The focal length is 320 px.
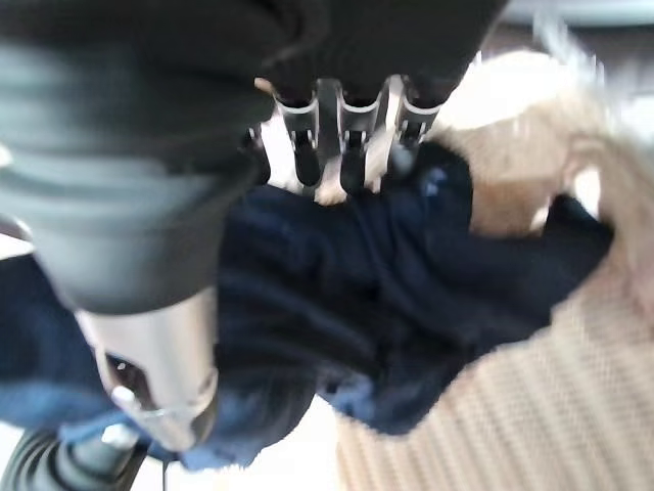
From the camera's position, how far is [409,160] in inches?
6.48

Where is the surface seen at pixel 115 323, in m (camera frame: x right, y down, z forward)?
(-0.043, 0.014, 0.072)

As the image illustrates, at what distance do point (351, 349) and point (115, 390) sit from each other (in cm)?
9.3

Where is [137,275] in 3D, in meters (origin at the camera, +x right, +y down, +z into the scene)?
(-0.035, 0.003, 0.065)

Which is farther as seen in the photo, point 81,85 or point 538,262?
point 538,262

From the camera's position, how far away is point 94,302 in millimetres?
68

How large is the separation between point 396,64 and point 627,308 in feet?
0.754

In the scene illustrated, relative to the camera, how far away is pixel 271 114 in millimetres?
64

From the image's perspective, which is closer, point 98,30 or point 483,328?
point 98,30

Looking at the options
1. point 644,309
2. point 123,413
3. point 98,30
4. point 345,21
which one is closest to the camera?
point 98,30

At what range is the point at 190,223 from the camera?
0.062m

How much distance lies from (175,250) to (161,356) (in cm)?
3.0

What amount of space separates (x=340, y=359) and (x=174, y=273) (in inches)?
3.79

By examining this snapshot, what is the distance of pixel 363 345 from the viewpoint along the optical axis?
0.147 metres

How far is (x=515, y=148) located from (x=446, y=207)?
0.297ft

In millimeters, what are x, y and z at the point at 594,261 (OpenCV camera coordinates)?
(129, 0, 148)

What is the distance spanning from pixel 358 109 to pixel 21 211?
0.383 feet

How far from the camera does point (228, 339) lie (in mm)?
131

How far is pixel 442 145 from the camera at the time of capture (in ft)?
0.569

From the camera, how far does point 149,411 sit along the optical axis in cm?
8.8

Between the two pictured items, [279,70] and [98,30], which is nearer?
[98,30]

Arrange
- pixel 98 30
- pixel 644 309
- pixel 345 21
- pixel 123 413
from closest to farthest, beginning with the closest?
1. pixel 98 30
2. pixel 345 21
3. pixel 123 413
4. pixel 644 309

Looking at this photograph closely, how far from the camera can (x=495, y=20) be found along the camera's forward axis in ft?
0.223
